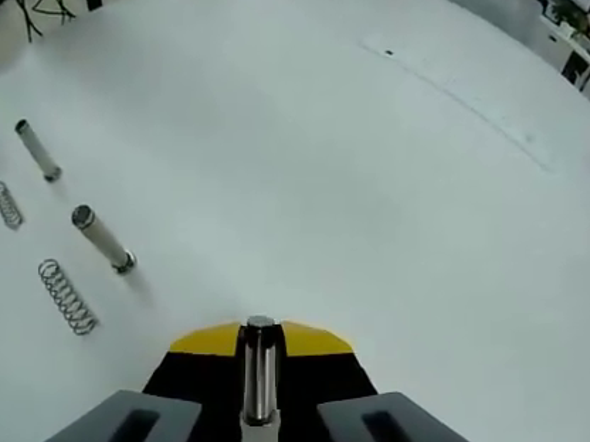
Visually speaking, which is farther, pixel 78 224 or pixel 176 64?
pixel 176 64

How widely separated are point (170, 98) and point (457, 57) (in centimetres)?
44.3

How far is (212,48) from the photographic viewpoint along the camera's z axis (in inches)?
11.78

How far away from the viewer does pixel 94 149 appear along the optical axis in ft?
0.665

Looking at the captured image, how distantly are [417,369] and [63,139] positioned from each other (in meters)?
0.328

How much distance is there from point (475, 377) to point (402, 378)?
0.059m

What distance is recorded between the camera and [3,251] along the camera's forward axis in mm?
144

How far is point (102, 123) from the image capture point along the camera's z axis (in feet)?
0.716

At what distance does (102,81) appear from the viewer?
252 mm

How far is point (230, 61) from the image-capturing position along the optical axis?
0.286 metres

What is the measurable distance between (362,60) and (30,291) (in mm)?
399

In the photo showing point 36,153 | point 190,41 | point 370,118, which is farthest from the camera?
point 190,41

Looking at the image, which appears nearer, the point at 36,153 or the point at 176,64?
the point at 36,153

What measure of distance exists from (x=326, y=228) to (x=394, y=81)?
0.717 feet

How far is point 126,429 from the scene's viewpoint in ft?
0.146

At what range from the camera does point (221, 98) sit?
0.819ft

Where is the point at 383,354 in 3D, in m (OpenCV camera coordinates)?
(0.053, 0.077, 0.156)

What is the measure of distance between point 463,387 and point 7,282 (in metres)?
0.311

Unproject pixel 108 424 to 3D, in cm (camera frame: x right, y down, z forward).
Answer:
(-3.7, 4.5, 4.3)

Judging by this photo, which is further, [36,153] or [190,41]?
[190,41]

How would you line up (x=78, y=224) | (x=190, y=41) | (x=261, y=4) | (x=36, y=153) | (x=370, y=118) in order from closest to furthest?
(x=78, y=224), (x=36, y=153), (x=370, y=118), (x=190, y=41), (x=261, y=4)

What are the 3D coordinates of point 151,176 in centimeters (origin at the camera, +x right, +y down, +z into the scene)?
(-10.3, -3.1, 19.7)

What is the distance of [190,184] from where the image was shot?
0.645 ft
